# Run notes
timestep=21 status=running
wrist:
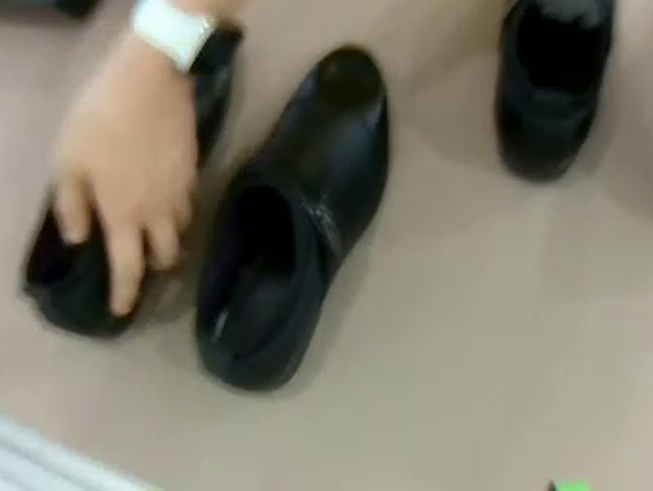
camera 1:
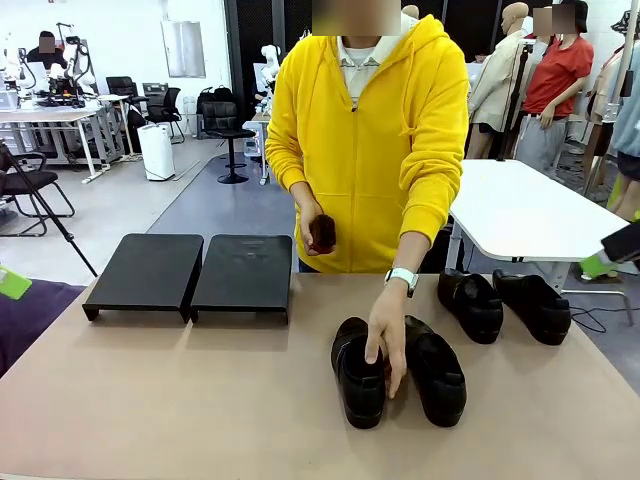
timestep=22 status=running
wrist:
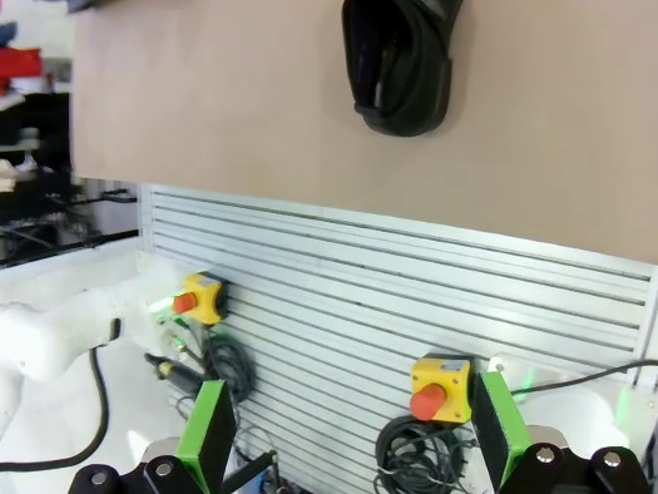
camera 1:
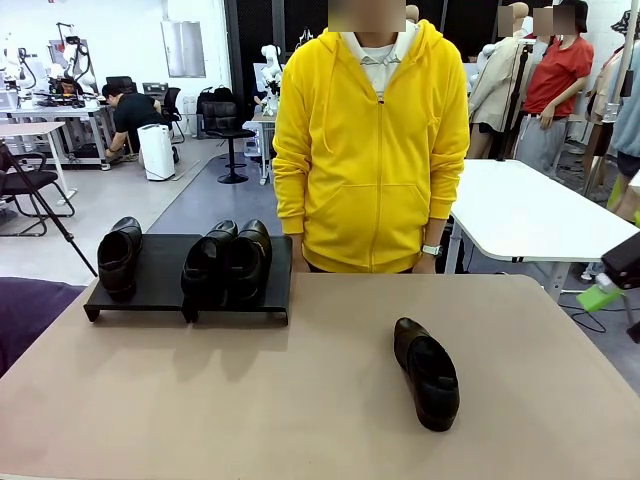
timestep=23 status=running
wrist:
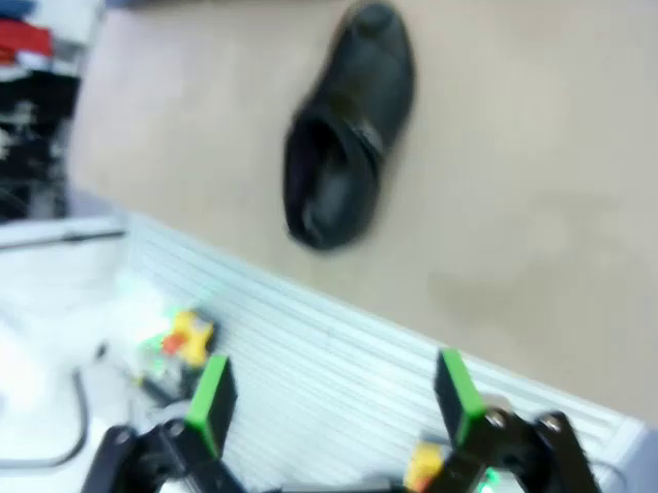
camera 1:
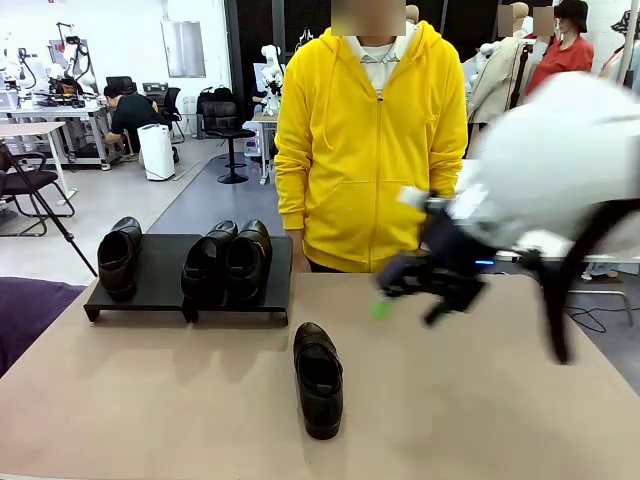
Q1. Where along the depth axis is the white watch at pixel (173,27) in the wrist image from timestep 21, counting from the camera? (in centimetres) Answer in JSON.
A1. {"value_cm": 42.5}

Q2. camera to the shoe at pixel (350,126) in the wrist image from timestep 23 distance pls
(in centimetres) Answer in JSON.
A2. {"value_cm": 29.8}

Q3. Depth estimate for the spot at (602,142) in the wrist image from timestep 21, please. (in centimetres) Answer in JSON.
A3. {"value_cm": 51.0}

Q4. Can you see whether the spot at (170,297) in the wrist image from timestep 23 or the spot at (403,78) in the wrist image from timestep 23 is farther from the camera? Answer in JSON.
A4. {"value": "spot at (170,297) in the wrist image from timestep 23"}

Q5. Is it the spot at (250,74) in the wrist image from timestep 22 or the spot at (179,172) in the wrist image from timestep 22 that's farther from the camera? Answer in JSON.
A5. {"value": "spot at (179,172) in the wrist image from timestep 22"}

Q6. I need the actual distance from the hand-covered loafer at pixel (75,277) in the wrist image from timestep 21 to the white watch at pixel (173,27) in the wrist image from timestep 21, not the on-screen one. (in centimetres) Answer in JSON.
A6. {"value_cm": 17.7}

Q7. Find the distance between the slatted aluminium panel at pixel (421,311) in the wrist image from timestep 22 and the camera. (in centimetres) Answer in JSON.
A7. {"value_cm": 62.5}

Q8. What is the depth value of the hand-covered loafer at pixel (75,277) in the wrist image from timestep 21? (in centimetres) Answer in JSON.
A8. {"value_cm": 45.2}

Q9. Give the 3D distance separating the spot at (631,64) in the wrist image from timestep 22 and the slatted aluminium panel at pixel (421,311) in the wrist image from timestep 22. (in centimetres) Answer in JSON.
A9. {"value_cm": 42.4}

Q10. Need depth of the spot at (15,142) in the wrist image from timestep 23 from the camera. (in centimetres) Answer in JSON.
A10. {"value_cm": 192.8}

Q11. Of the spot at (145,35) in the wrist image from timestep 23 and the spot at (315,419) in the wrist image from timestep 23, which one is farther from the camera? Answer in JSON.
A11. {"value": "spot at (315,419) in the wrist image from timestep 23"}

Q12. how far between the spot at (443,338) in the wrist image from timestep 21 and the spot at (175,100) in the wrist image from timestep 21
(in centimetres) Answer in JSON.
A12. {"value_cm": 24.6}

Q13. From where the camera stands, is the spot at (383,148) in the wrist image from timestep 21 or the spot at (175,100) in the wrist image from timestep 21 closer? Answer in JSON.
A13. {"value": "spot at (175,100) in the wrist image from timestep 21"}

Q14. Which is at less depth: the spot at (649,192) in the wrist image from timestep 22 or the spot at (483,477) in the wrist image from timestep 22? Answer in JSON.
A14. {"value": "spot at (649,192) in the wrist image from timestep 22"}

